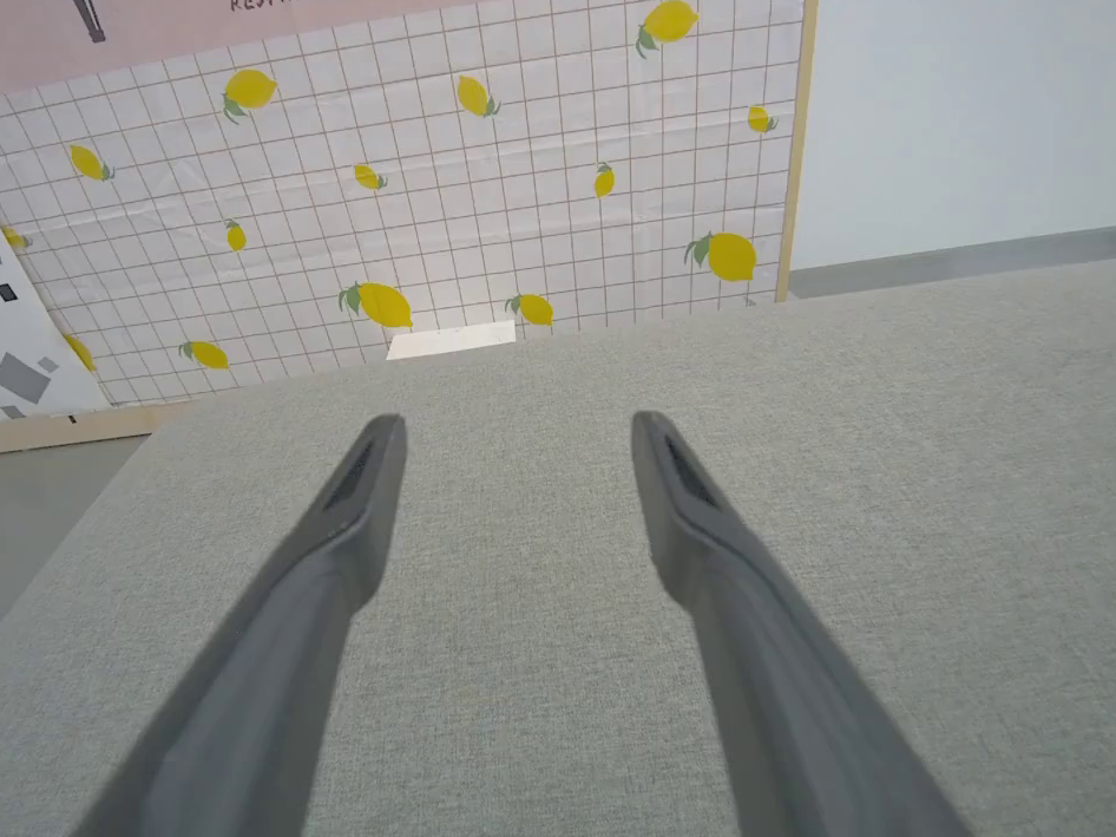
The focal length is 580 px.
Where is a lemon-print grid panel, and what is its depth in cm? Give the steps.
Pixel: (450, 198)
Edge pixels: (16, 251), (793, 123)
Size in pixels = sqrt((793 - 16)^2 + (251 - 123)^2) = 787 px
Actual size ≈ 123.8 cm
Distance from the camera = focal length * actual size / size in pixels = 580 * 123.8 / 787 = 91.2 cm
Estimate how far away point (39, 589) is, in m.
0.348
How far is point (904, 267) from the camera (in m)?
1.147
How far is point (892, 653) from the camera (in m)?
0.219
